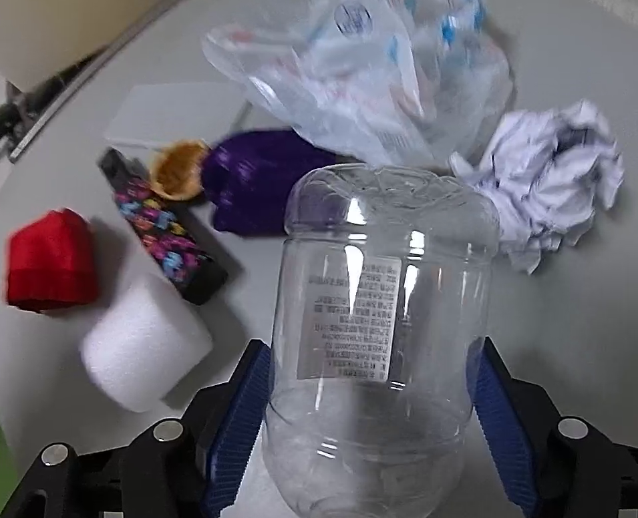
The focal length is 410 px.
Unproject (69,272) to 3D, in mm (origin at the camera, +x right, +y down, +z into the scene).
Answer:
(-135, 8, 192)

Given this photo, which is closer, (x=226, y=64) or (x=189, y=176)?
(x=226, y=64)

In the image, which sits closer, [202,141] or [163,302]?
[163,302]

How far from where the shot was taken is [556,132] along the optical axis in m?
0.120

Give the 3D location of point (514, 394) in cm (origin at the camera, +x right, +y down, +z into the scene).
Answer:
(4.5, 3.2, 8.5)

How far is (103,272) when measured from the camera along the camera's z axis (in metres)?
0.220

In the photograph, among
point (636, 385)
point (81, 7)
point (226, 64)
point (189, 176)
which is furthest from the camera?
point (81, 7)

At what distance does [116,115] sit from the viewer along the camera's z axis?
0.273 m

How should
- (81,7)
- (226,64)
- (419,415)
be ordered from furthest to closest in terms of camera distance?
(81,7)
(226,64)
(419,415)

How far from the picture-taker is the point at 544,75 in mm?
184

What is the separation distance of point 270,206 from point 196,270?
0.043m

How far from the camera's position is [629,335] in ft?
0.425

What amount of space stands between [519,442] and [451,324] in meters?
0.035

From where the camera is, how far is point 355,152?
177 millimetres

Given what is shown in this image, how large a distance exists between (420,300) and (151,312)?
104mm

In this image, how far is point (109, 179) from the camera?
22.2 cm

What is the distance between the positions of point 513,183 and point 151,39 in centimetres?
33.0

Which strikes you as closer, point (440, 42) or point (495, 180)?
point (495, 180)

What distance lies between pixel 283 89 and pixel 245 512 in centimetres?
19.3

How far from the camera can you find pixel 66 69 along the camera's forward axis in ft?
1.119

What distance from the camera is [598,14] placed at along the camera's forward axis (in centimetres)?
18.9

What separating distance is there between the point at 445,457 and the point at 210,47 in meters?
0.197

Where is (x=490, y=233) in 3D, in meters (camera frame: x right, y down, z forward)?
(0.045, -0.007, 0.102)
